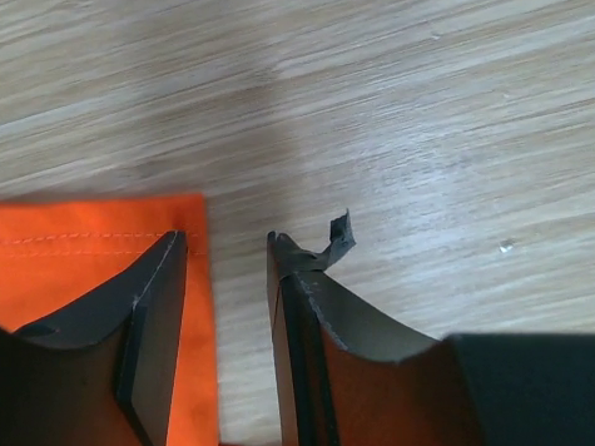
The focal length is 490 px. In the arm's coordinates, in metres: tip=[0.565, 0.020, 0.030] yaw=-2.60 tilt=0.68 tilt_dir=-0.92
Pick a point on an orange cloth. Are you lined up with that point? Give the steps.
Orange cloth: pixel (13, 262)
Where the gripper would land if lowered straight down: (226, 240)
Gap right in the image ≈ -0.071 m
Gap up in the image ≈ -0.010 m
Image right, in the arm's axes = (cos(yaw), sin(yaw)) = (cos(-2.60), sin(-2.60)) = (-0.857, -0.516)
Image up, in the arm's axes = (-sin(yaw), cos(yaw)) = (0.516, -0.857)
Move = gap right * image right + gap up * image up = -0.071 * (-0.857, -0.516) + (-0.010) * (0.516, -0.857) = (0.056, 0.045) m
Target = tip + move = (0.565, 0.020) + (0.056, 0.045) = (0.621, 0.065) m
Length of the move = sqrt(0.056^2 + 0.045^2) = 0.072 m
Lined up (within 0.02 m)? 0.072 >= 0.02, so no
